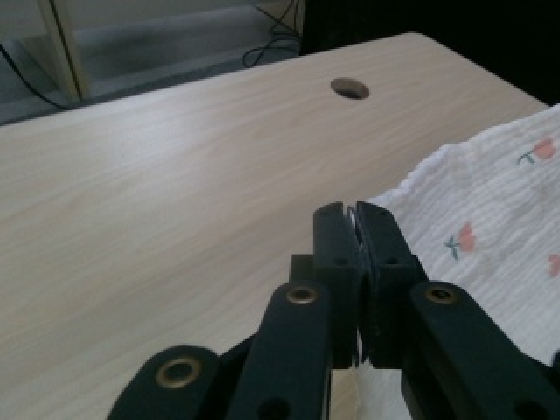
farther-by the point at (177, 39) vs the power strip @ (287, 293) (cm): Not found.
cloth (x, y): (520, 217)
camera range to the point at (149, 186) (cm): 31.1
